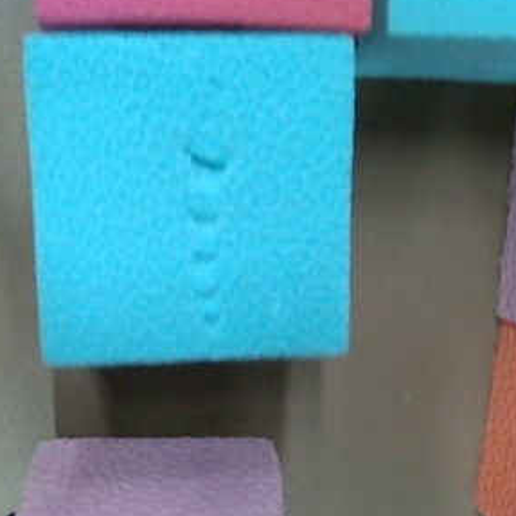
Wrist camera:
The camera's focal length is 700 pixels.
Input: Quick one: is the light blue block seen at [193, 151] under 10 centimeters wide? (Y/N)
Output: Y
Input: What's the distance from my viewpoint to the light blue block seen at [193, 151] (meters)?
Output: 0.125
